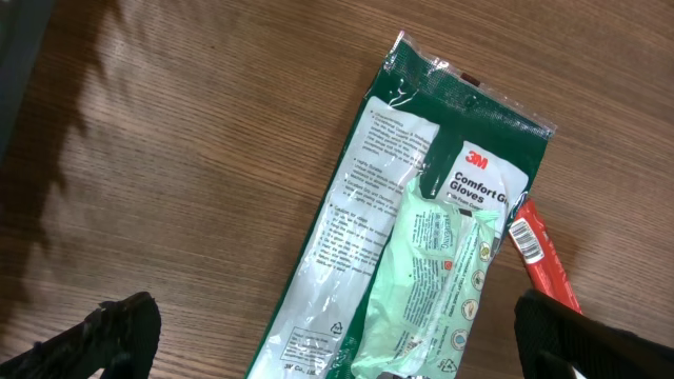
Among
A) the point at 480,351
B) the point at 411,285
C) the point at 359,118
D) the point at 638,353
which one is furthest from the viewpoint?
the point at 480,351

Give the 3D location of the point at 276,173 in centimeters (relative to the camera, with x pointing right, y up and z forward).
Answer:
(-4.1, 1.2, 22.8)

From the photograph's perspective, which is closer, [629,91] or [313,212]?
[313,212]

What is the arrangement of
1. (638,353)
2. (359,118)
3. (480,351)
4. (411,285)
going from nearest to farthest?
(638,353) < (411,285) < (359,118) < (480,351)

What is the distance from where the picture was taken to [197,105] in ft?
0.720

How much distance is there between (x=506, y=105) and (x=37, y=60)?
306 millimetres

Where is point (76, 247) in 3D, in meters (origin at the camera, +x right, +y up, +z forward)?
(-0.162, -0.035, 0.208)

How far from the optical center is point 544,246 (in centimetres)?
25.7

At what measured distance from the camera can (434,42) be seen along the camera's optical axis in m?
0.246

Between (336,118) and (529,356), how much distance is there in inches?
7.16

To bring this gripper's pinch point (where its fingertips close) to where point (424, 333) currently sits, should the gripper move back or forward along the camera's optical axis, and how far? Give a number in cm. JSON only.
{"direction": "forward", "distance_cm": 10.4}

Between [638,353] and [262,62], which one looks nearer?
[638,353]

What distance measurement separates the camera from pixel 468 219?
21.4 centimetres

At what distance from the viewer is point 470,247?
213 mm

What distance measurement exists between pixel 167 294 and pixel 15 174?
0.115m

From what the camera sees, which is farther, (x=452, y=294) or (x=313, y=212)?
(x=313, y=212)

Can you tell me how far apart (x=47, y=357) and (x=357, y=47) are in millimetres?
228

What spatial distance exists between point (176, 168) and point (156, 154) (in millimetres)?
15

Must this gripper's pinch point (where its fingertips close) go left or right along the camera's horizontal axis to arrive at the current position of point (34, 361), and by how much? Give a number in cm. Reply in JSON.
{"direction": "left", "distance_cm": 5.2}

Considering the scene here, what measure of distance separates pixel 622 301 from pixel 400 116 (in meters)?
0.241

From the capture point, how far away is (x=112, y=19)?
210 millimetres

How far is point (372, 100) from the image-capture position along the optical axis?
0.748ft

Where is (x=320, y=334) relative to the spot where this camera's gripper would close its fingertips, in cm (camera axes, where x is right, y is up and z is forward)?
(-1.1, -5.8, 12.4)

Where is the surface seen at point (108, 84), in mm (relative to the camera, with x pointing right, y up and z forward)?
(-143, 66, 210)

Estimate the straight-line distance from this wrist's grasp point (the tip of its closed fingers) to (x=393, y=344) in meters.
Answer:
0.120

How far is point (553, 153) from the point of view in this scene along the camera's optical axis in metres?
0.264

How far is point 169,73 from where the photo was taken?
216mm
